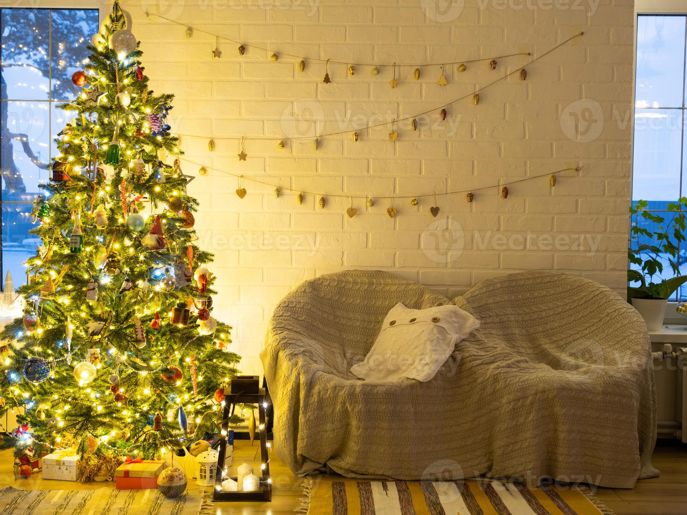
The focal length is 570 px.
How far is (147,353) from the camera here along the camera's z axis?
224cm

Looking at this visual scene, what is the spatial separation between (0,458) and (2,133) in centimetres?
161

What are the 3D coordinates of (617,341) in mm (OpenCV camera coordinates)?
(1149, 354, 2420)

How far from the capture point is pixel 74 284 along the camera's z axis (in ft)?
7.09

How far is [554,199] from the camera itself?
9.45 feet

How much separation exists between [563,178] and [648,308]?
2.51 feet

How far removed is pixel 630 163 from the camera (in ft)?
9.37

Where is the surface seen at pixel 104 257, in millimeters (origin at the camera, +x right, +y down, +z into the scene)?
(-903, 1, 2165)

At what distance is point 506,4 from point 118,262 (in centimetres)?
219

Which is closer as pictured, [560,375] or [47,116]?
[560,375]

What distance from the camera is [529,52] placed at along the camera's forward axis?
2845 mm

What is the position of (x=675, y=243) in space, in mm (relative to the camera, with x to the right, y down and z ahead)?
(1791, -76, 3118)

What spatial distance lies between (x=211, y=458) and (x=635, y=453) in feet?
5.30

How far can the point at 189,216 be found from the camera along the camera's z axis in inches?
92.6

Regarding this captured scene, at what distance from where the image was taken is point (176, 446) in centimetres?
231

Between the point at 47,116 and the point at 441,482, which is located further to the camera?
the point at 47,116

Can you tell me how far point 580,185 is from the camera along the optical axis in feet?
9.43

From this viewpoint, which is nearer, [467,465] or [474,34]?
[467,465]

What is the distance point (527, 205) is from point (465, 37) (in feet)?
2.91

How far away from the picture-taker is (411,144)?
2874 mm

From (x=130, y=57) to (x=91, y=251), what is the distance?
787mm
